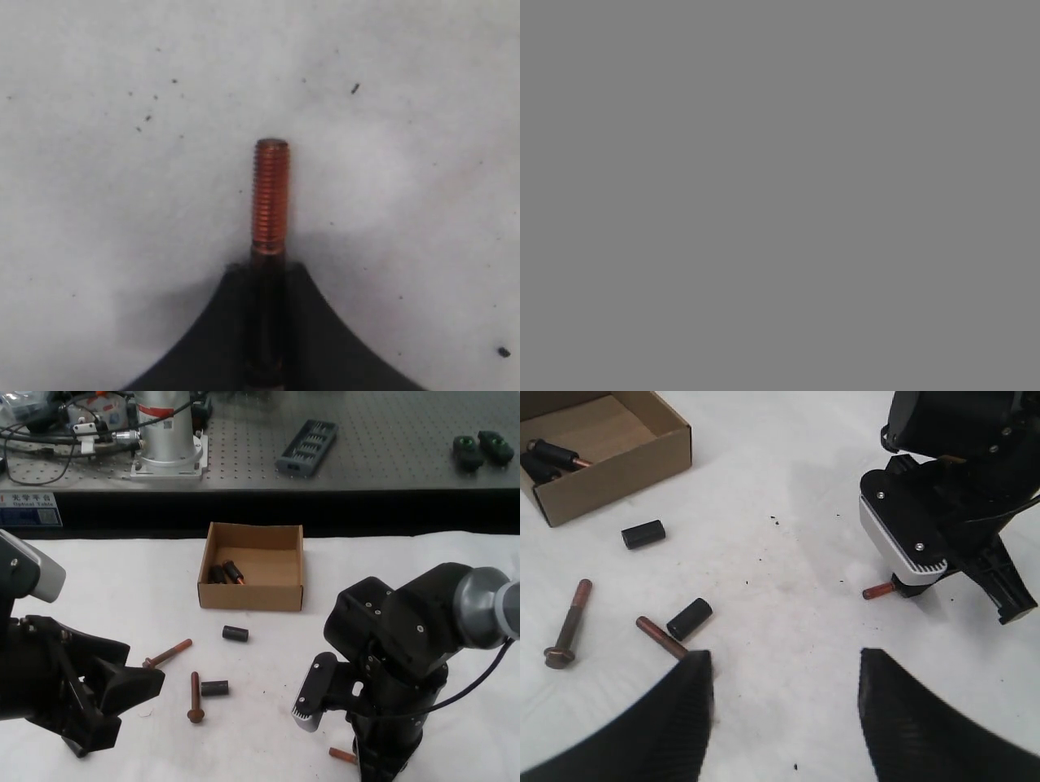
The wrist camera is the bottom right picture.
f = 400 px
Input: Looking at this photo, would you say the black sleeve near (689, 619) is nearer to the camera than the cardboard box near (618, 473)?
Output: Yep.
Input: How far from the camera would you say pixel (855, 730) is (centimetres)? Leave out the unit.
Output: 29.5
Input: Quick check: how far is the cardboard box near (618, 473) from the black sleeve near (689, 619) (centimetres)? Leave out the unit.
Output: 15.6
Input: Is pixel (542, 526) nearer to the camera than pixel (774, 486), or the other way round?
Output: pixel (542, 526)
